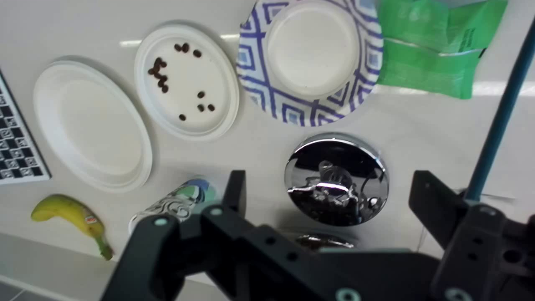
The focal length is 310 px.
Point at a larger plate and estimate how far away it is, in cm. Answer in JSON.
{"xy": [95, 121], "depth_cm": 49.3}
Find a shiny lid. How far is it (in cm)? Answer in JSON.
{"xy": [336, 183], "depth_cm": 37.7}
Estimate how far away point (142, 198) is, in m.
0.534
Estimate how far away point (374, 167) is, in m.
0.353
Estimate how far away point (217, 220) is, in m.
0.111
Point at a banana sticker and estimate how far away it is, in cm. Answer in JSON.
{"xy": [90, 219], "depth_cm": 58.5}
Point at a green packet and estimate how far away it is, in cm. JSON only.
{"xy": [442, 46], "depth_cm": 26.8}
